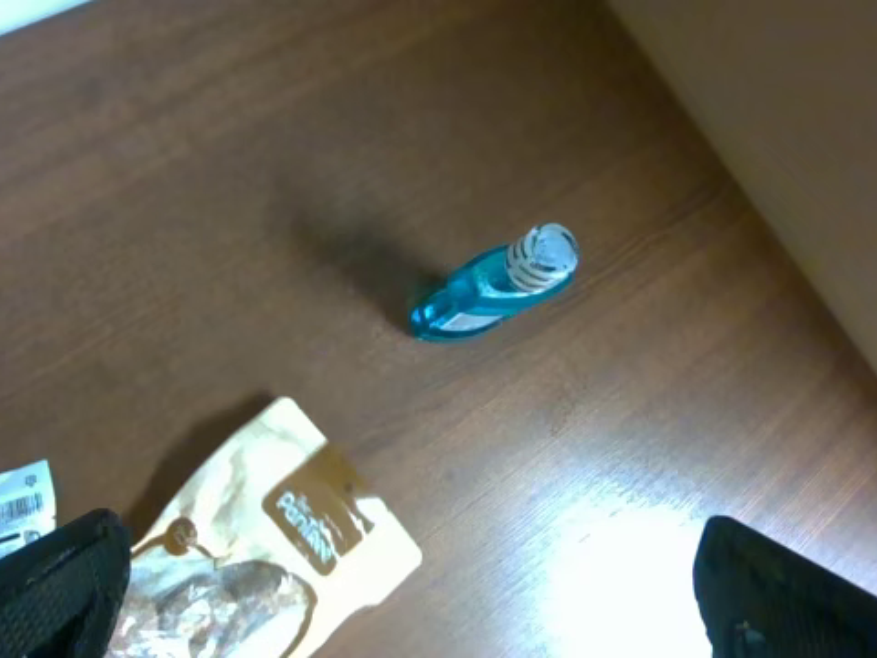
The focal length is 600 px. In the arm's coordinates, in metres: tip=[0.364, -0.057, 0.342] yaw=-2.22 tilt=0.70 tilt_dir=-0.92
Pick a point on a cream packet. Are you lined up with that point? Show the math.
Cream packet: at (274, 549)
Going straight down, the gripper lands at: (306, 487)
Error right in the image ≈ -0.018 m
Error up in the image ≈ -0.039 m
Image right, in the arm's axes = (cos(yaw), sin(yaw)) = (cos(-2.22), sin(-2.22)) = (-0.605, -0.797)
Image up, in the arm's axes = (-sin(yaw), cos(yaw)) = (0.797, -0.605)
Move = error right × image right + error up × image up = -0.018 × (-0.605, -0.797) + (-0.039) × (0.797, -0.605) = (-0.020, 0.038) m
Target = tip + move = (0.364, -0.057) + (-0.020, 0.038) = (0.344, -0.019) m
Distance to move = √((-0.020)² + 0.038²) = 0.043 m
Lined up (within 0.02 m)? 0.043 ≥ 0.02, so no
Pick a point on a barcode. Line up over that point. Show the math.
Barcode: at (19, 509)
Going straight down, the gripper lands at: (306, 487)
Error right in the image ≈ -0.179 m
Error up in the image ≈ -0.015 m
Image right, in the arm's axes = (cos(yaw), sin(yaw)) = (cos(-2.22), sin(-2.22)) = (-0.605, -0.797)
Image up, in the arm's axes = (-sin(yaw), cos(yaw)) = (0.797, -0.605)
Move = error right × image right + error up × image up = -0.179 × (-0.605, -0.797) + (-0.015) × (0.797, -0.605) = (0.096, 0.152) m
Target = tip + move = (0.364, -0.057) + (0.096, 0.152) = (0.460, 0.095) m
Distance to move = √(0.096² + 0.152²) = 0.180 m
Lined up already (within 0.02 m)? 0.180 ≥ 0.02, so no
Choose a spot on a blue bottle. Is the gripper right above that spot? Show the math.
Blue bottle: at (517, 273)
Going straight down, the gripper lands at: (306, 487)
Error right in the image ≈ 0.104 m
Error up in the image ≈ 0.119 m
Image right, in the arm's axes = (cos(yaw), sin(yaw)) = (cos(-2.22), sin(-2.22)) = (-0.605, -0.797)
Image up, in the arm's axes = (-sin(yaw), cos(yaw)) = (0.797, -0.605)
Move = error right × image right + error up × image up = 0.104 × (-0.605, -0.797) + 0.119 × (0.797, -0.605) = (0.032, -0.155) m
Target = tip + move = (0.364, -0.057) + (0.032, -0.155) = (0.396, -0.212) m
Distance to move = √(0.032² + (-0.155)²) = 0.158 m
Lined up (within 0.02 m)? 0.158 ≥ 0.02, so no
